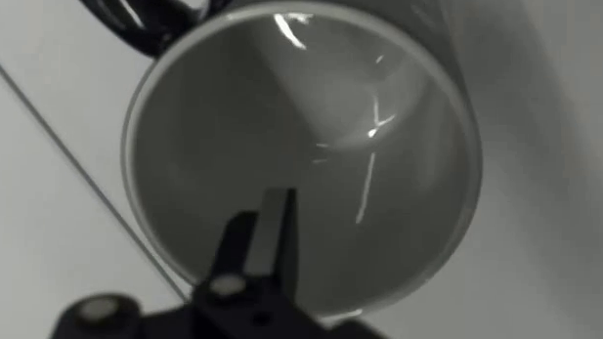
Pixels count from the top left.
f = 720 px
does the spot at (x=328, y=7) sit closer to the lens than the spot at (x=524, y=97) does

yep

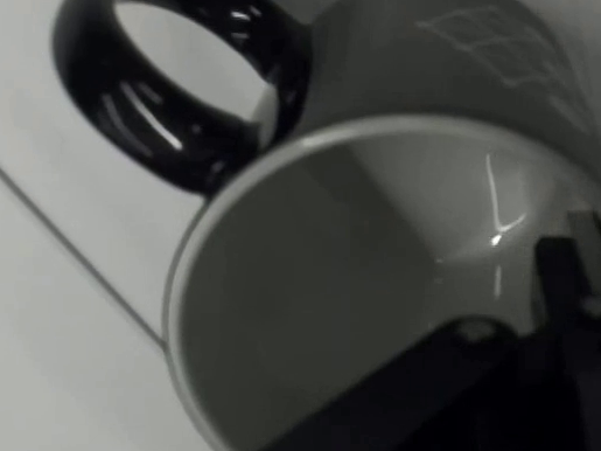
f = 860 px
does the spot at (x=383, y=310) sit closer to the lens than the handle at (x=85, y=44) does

nope

